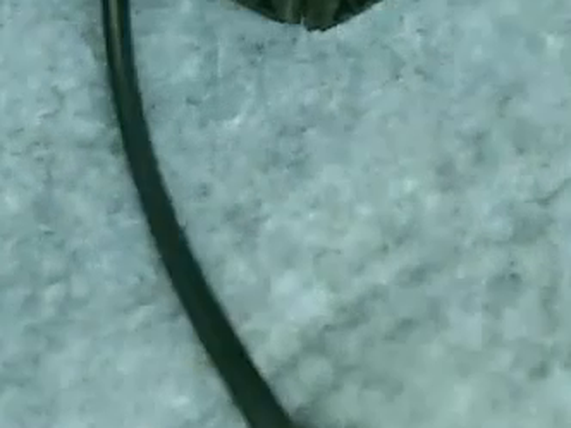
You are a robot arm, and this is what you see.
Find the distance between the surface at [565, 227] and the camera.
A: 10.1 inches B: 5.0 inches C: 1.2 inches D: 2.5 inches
B
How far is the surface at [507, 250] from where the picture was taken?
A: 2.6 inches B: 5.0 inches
B
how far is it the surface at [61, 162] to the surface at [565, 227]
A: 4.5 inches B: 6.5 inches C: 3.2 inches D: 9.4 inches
C
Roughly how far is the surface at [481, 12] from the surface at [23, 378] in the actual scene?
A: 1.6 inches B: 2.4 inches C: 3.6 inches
C
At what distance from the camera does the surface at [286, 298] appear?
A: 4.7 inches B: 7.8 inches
A
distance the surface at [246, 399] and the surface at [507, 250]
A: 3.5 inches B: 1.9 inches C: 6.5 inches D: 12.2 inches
B
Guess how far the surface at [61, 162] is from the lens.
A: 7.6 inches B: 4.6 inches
B
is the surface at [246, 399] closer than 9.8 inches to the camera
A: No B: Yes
B
